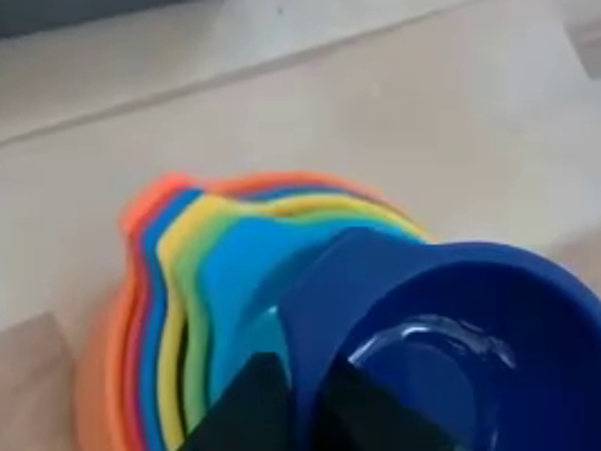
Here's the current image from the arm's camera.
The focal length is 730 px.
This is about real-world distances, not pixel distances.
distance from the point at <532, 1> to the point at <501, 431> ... 8.1 in
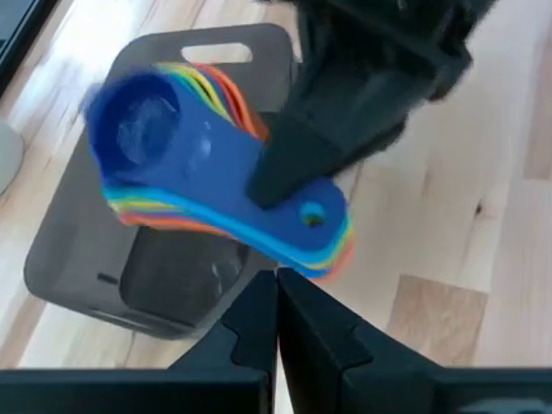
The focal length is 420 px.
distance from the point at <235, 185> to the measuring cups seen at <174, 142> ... 1.2 in
